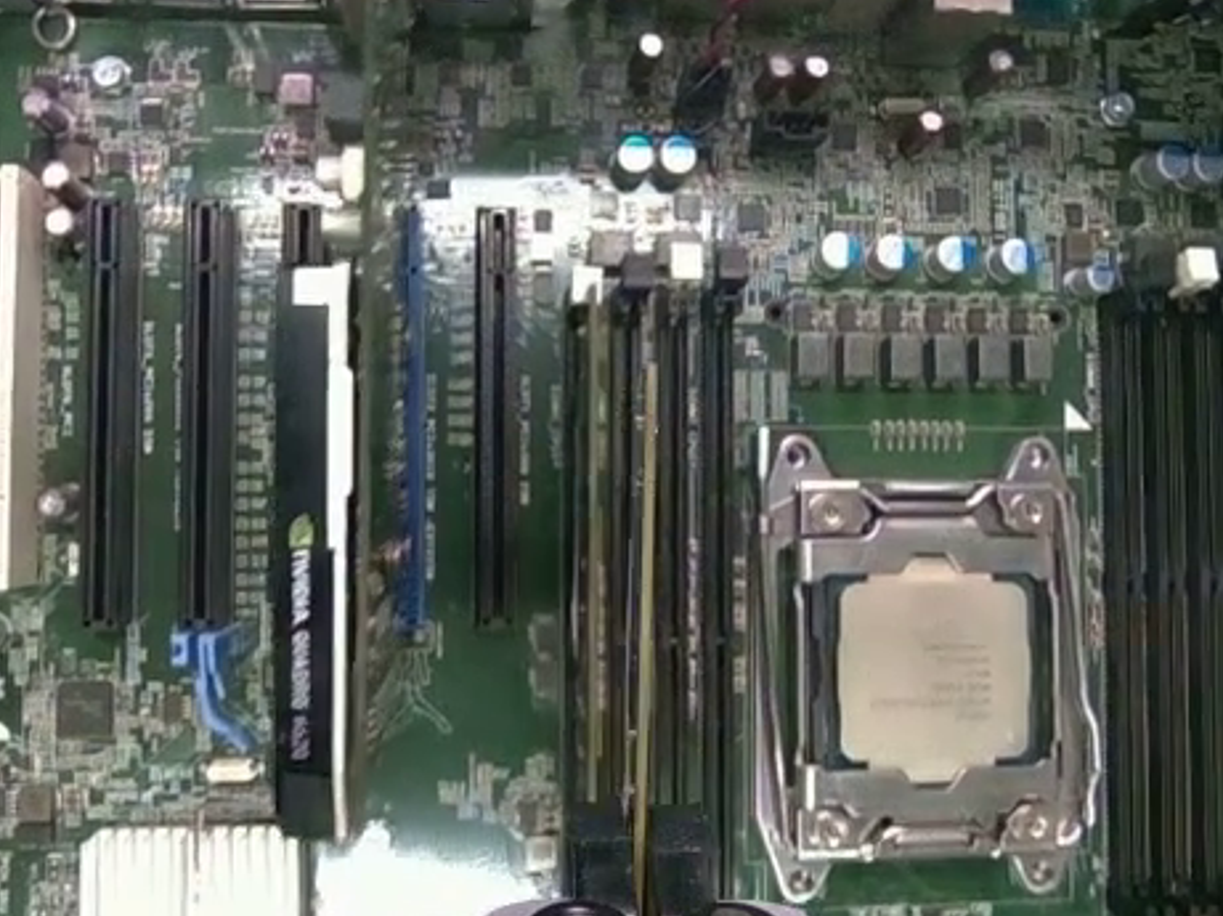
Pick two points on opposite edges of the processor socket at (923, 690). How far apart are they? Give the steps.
True span ~ 8.3 cm
Endpoints: (917, 482), (929, 856)
Apparent span = sqrt((929 - 917)**2 + (856 - 482)**2) = 374 px
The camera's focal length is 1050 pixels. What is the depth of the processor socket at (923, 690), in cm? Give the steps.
Distance from the camera = focal length * true span / apparent span = 1050 * 8.3 / 374 = 23.3 cm
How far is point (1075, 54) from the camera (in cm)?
24.7
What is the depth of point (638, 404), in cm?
22.7
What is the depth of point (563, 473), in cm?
23.2
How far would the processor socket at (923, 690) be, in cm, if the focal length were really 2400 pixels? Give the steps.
Distance from the camera = focal length * true span / apparent span = 2400 * 8.3 / 374 = 53.3 cm
